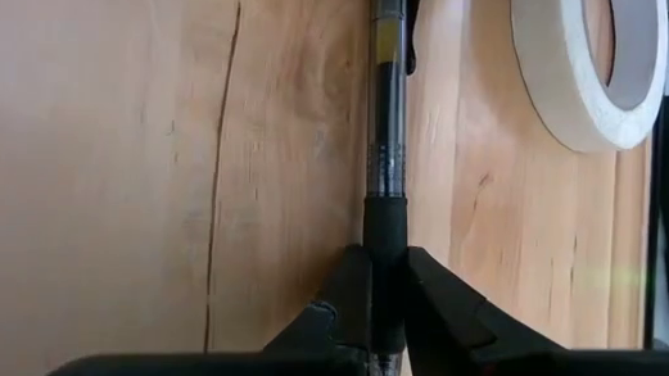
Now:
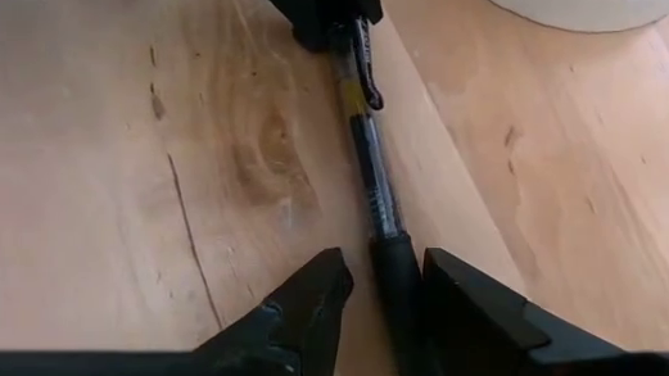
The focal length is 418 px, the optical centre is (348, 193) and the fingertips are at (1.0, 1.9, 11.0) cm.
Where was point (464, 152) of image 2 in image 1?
[457, 173]
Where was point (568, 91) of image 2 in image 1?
[526, 169]
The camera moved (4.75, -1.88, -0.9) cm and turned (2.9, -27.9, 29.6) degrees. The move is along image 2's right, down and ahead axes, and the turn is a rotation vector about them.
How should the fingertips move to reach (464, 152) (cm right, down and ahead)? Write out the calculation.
Match in image 1: (457, 173)
Lens distortion: small
Without the rotation = (457, 173) rotated by (-2.9, 27.9, -29.6) degrees = (688, 63)
Shift in x = 688 - 464 = 224 px
Pixels from centre = 688 - 348 = 340 px
Depth = (focal length * move right - pixels from centre * move ahead) / shift = (418 * 4.75 - 340 * (-0.9)) / 224 = (1985.5 - (-306)) / 224 = 2291.5 / 224 = 10.2 cm
Right of the camera = (x - centre x) * depth / focal length = (464 - 348) * 10.2 / 418 = 2.8 cm
Down from the camera = (y - centre y) * depth / focal length = (152 - 193) * 10.2 / 418 = -1.0 cm
From the fingertips = (right, down, depth) - fingertips = (2.8, -1.0, 10.2) - (1.0, 1.9, 11.0) = (1.8, -2.9, -0.8) cm
Is that point where the fingertips would close? no
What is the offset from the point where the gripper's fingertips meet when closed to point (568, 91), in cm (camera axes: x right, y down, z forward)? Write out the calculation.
Match in image 1: (526, 169)
Lens distortion: small
Without the rotation = (526, 169) rotated by (-2.9, 27.9, -29.6) degrees = (793, -2)
Shift in x = 793 - 568 = 225 px
Pixels from centre = 793 - 348 = 445 px
Depth = (focal length * move right - pixels from centre * move ahead) / shift = (418 * 4.75 - 445 * (-0.9)) / 225 = (1985.5 - (-400.5)) / 225 = 2386 / 225 = 10.6 cm
Right of the camera = (x - centre x) * depth / focal length = (568 - 348) * 10.6 / 418 = 5.6 cm
Down from the camera = (y - centre y) * depth / focal length = (91 - 193) * 10.6 / 418 = -2.6 cm
From the fingertips = (right, down, depth) - fingertips = (5.6, -2.6, 10.6) - (1.0, 1.9, 11.0) = (4.6, -4.5, -0.4) cm
Is that point where the fingertips would close? no
